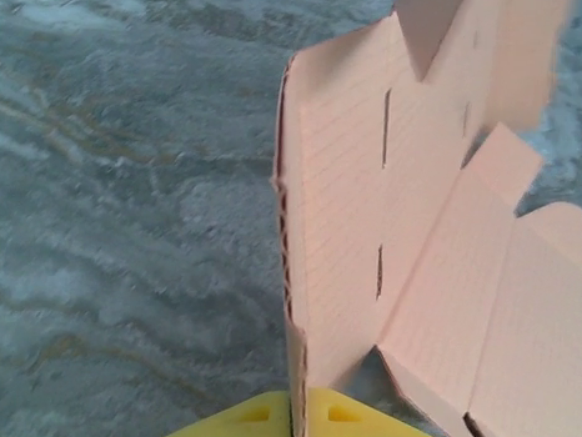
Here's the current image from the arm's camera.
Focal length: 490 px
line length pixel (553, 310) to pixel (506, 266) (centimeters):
2.9
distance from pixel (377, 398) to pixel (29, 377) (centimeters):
10.2
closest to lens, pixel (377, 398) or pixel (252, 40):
pixel (377, 398)
